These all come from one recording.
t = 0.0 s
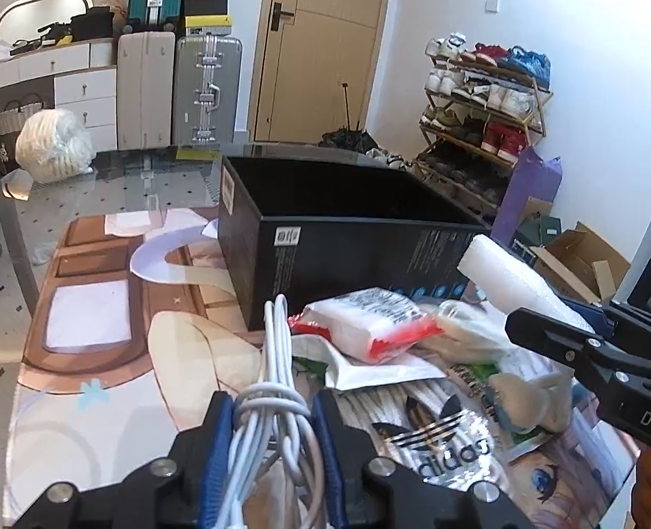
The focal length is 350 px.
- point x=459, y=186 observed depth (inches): 65.8
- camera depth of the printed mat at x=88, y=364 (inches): 6.0
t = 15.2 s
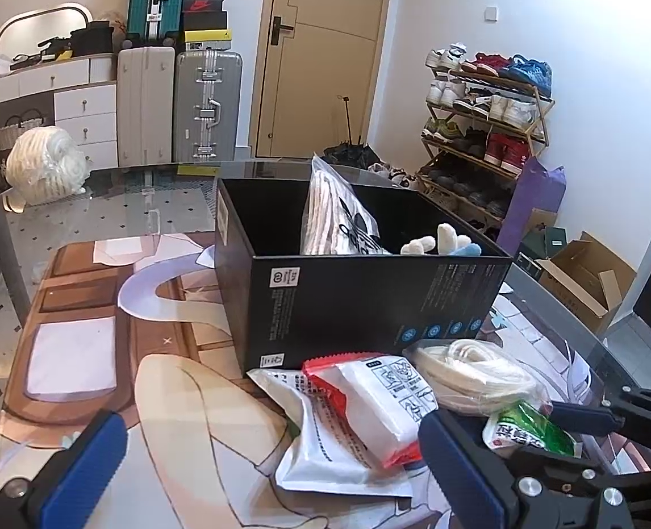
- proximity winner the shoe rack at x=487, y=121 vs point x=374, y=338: point x=374, y=338
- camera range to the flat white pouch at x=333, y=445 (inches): 5.4
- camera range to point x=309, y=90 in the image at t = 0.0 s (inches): 92.5
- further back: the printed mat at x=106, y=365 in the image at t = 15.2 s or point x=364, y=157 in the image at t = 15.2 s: point x=364, y=157 in the image at t = 15.2 s
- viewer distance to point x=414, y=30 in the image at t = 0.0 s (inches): 81.1
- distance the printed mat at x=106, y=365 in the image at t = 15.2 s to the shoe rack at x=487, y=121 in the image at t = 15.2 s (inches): 68.4
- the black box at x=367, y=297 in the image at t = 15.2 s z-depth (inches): 7.1
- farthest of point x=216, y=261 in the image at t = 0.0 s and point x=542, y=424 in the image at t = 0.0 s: point x=216, y=261 in the image at t = 0.0 s
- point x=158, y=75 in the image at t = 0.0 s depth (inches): 57.7
